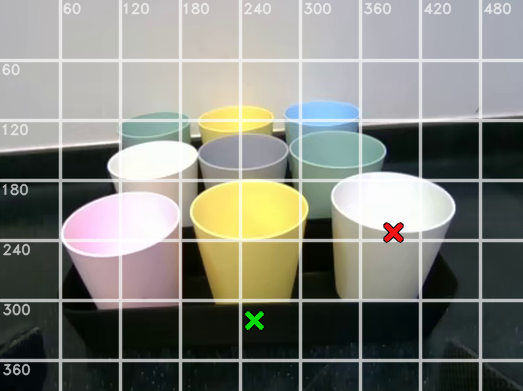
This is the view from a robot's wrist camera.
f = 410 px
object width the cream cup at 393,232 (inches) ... 2.4
